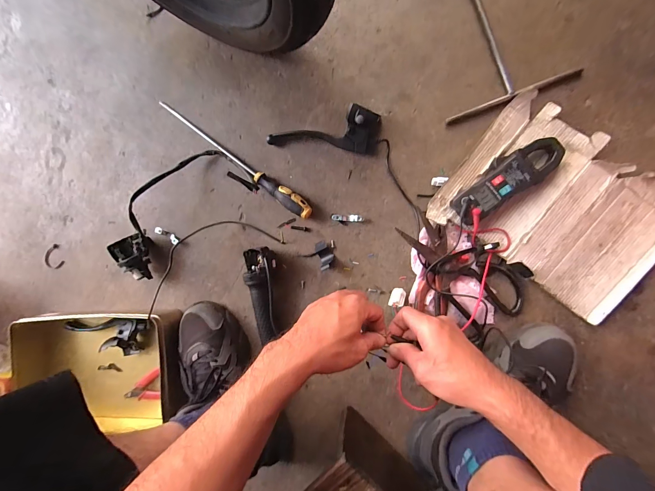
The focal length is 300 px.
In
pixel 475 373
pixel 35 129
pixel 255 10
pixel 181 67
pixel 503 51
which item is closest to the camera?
pixel 475 373

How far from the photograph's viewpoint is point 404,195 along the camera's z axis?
48.5cm

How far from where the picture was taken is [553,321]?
1.518 ft

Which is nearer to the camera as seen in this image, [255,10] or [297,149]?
[255,10]

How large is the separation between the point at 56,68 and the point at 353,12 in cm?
58.1

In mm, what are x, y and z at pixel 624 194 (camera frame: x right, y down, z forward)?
(430, -74, 440)

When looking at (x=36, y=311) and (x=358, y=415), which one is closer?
(x=358, y=415)

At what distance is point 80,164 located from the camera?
594 millimetres

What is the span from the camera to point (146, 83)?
569mm

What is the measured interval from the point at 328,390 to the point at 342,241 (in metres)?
0.256

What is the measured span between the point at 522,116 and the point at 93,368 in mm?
862

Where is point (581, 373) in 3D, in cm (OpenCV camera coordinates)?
(38.4, 19.3, 45.9)

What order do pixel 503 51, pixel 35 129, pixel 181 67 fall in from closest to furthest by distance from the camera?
pixel 503 51
pixel 181 67
pixel 35 129

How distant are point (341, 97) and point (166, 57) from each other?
0.341 meters

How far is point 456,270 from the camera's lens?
0.455 metres

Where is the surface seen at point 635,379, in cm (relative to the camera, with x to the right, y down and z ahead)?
(45.9, 20.0, 45.3)

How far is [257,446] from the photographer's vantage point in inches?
10.59

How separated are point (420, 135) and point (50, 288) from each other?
0.759 m

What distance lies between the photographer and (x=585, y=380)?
1.501 feet

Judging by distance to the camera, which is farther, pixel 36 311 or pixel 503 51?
pixel 36 311

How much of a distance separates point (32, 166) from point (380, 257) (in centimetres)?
71.8

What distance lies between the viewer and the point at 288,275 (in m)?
0.523

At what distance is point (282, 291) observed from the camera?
0.529m
